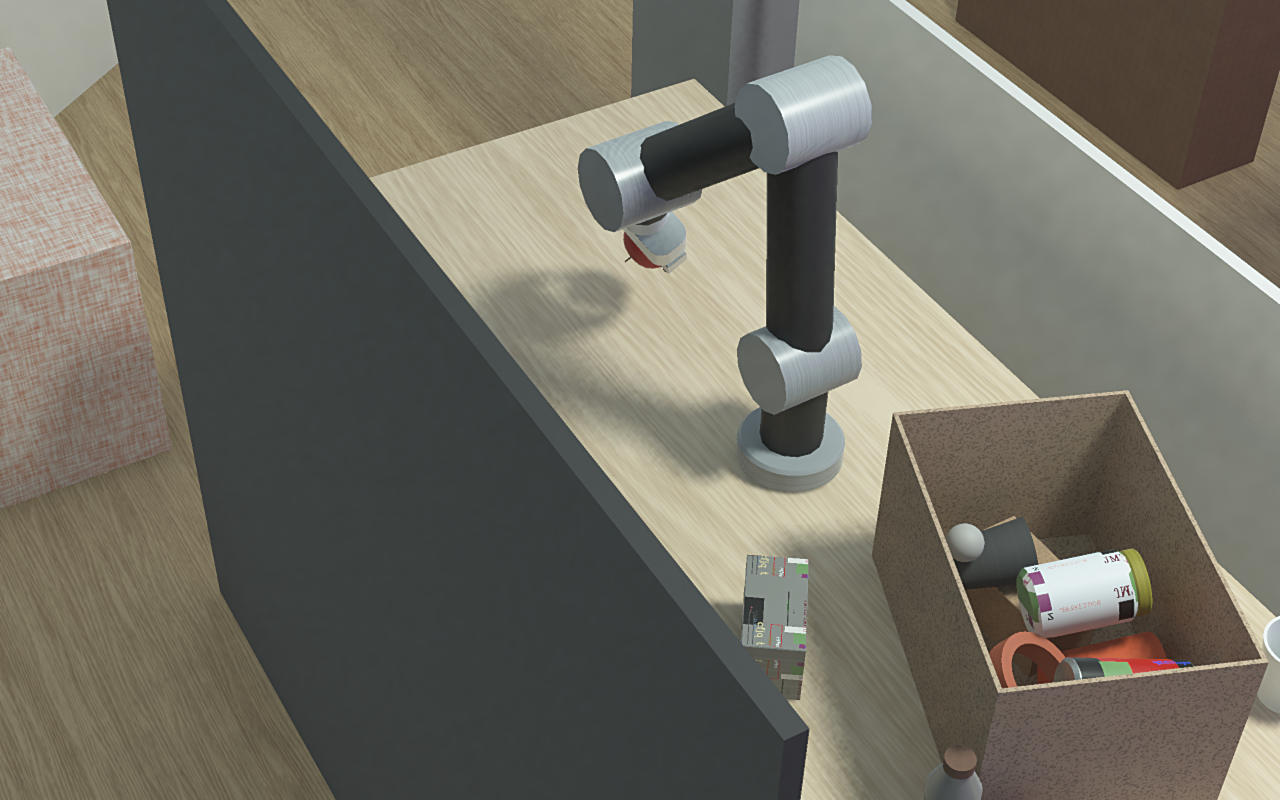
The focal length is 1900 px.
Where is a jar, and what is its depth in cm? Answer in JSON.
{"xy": [1084, 592], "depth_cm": 189.5}
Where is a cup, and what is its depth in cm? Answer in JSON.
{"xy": [1000, 556], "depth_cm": 197.7}
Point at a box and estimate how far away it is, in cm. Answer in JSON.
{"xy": [776, 619], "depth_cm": 197.3}
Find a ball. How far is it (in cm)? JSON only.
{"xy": [965, 542], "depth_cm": 194.9}
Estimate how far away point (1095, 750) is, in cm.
181.2
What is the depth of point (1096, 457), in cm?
209.4
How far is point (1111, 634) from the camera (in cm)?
206.8
